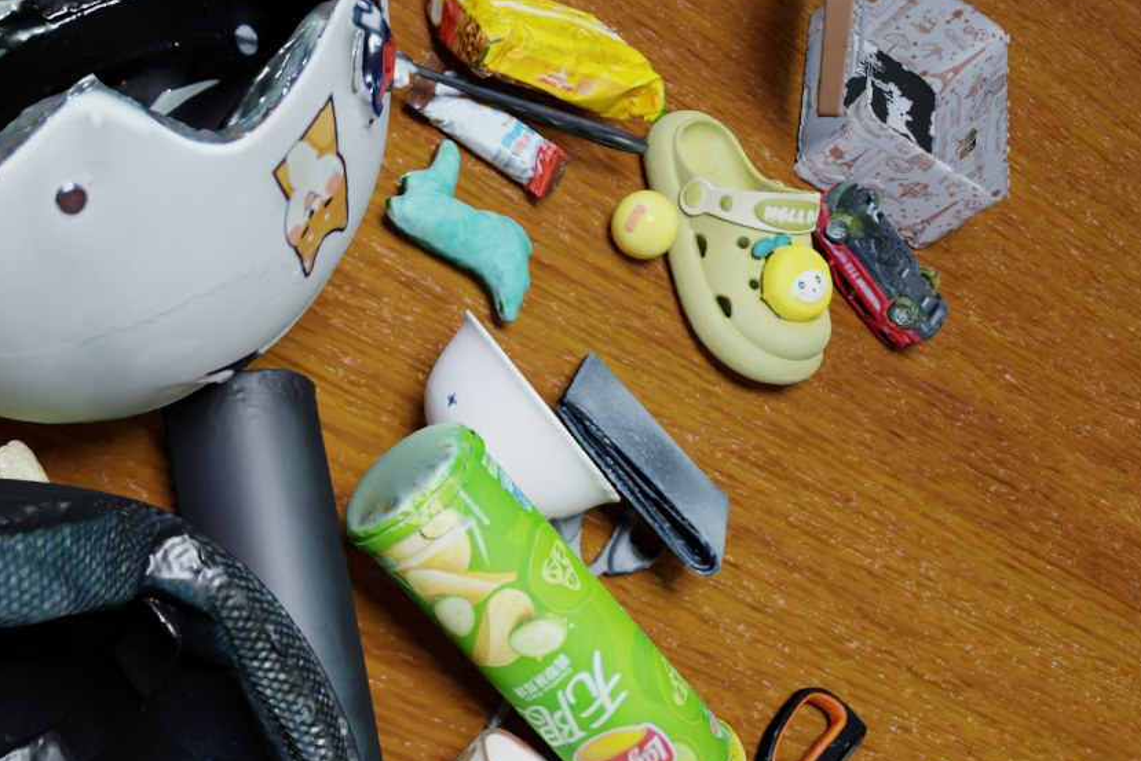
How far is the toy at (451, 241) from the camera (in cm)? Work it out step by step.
Edge pixels: (404, 174), (522, 304)
Physical span ≈ 9.6 cm
Span in the image = √((522 - 404)² + (304 - 174)²) = 176 px
Focal length ≈ 1260 px
Distance from the camera = focal length · physical span / span in the image = 1260 · 9.6 / 176 = 68.7 cm
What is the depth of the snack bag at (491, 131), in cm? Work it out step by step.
Edge pixels: (396, 67), (559, 180)
Physical span ≈ 11.3 cm
Span in the image = √((559 - 396)² + (180 - 67)²) = 198 px
Distance from the camera = focal length · physical span / span in the image = 1260 · 11.3 / 198 = 71.9 cm
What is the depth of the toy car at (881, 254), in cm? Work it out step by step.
Edge pixels: (822, 194), (931, 338)
Physical span ≈ 12.0 cm
Span in the image = √((931 - 822)² + (338 - 194)²) = 181 px
Distance from the camera = focal length · physical span / span in the image = 1260 · 12.0 / 181 = 83.5 cm
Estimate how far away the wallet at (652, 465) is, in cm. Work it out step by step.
Edge pixels: (595, 354), (643, 567)
Physical span ≈ 11.7 cm
Span in the image = √((643 - 595)² + (567 - 354)²) = 218 px
Distance from the camera = focal length · physical span / span in the image = 1260 · 11.7 / 218 = 67.6 cm
